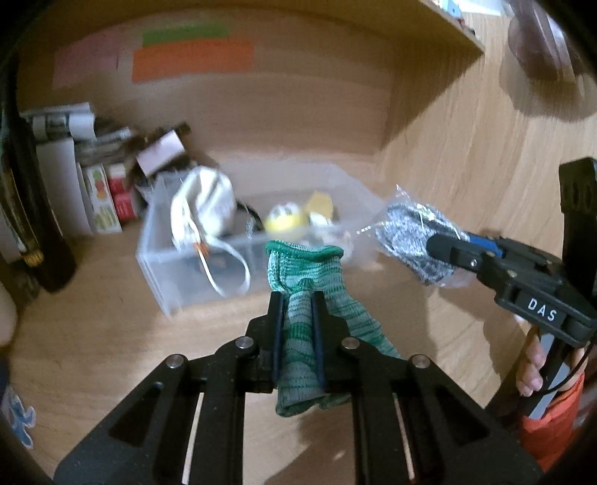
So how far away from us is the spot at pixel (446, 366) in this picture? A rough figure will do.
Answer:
17 cm
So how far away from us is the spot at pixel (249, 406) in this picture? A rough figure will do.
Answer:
14 cm
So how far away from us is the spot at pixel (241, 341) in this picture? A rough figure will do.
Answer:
8 cm
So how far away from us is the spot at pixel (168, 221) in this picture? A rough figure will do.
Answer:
23 cm
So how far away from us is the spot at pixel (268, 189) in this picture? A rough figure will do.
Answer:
33 cm
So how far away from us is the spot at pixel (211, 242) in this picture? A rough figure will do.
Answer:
16 cm
